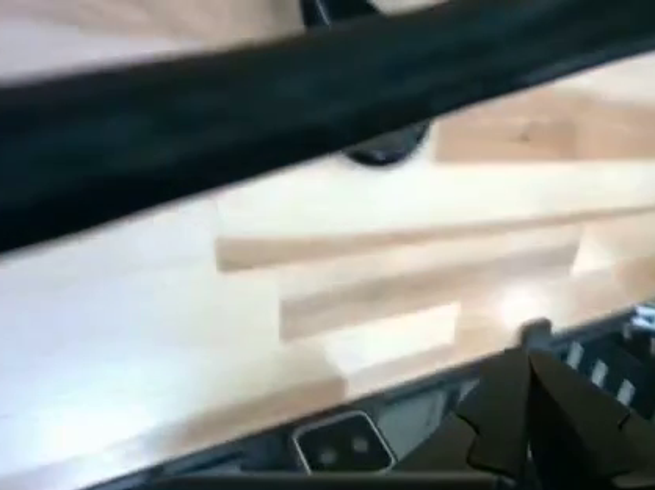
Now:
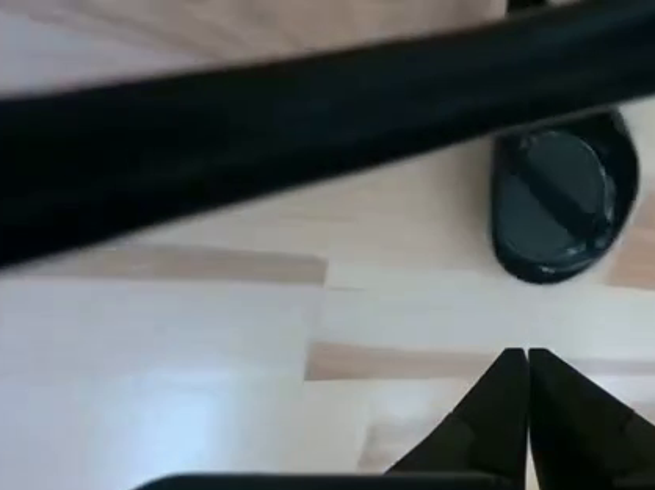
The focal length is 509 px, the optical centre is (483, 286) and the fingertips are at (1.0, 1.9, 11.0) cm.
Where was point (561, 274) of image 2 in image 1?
[393, 157]
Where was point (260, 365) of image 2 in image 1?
[172, 263]
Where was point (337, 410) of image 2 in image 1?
[251, 296]
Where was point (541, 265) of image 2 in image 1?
[376, 152]
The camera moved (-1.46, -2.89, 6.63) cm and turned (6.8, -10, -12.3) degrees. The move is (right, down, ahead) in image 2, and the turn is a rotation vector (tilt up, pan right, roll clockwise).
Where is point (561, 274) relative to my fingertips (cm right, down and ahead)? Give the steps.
Same point in image 1: (393, 157)
Lens distortion: small
Corrected for the turn = (393, 157) rotated by (-6.8, 10, 12.3) degrees = (505, 214)
Disparity in y = 214 − 274 = -60 px
Pixels from centre = 214 − 286 = -72 px
Depth = (focal length × move down − pixels from centre × move ahead) / disparity = (509 × (-2.89) − (-72) × 6.63) / (-60) = (-1471.01 − (-477.36)) / (-60) = -993.65 / (-60) = 16.6 cm
Right of the camera = (x − centre x) × depth / focal length = (561 − 483) × 16.6 / 509 = 2.5 cm
Down from the camera = (y − centre y) × depth / focal length = (274 − 286) × 16.6 / 509 = -0.4 cm
Offset = (right, down, depth) − fingertips = (2.5, -0.4, 16.6) − (1.0, 1.9, 11.0) = (1.5, -2.3, 5.6) cm
Between the fingers? no
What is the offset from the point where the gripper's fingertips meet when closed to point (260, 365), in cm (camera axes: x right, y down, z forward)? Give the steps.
Same point in image 1: (172, 263)
Lens distortion: small
Corrected for the turn = (172, 263) rotated by (-6.8, 10, 12.3) degrees = (288, 271)
Disparity in y = 271 − 365 = -94 px
Pixels from centre = 271 − 286 = -15 px
Depth = (focal length × move down − pixels from centre × move ahead) / disparity = (509 × (-2.89) − (-15) × 6.63) / (-94) = (-1471.01 − (-99.45)) / (-94) = -1371.56 / (-94) = 14.6 cm
Right of the camera = (x − centre x) × depth / focal length = (260 − 483) × 14.6 / 509 = -6.4 cm
Down from the camera = (y − centre y) × depth / focal length = (365 − 286) × 14.6 / 509 = 2.3 cm
Offset = (right, down, depth) − fingertips = (-6.4, 2.3, 14.6) − (1.0, 1.9, 11.0) = (-7.4, 0.4, 3.6) cm
Between the fingers? no
